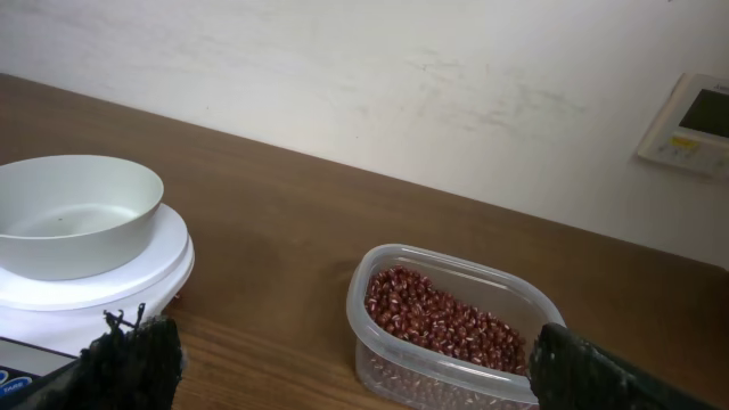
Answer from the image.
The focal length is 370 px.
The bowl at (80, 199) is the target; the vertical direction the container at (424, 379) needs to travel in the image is up.
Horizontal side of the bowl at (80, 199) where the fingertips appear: right
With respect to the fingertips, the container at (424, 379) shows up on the right side of the frame.
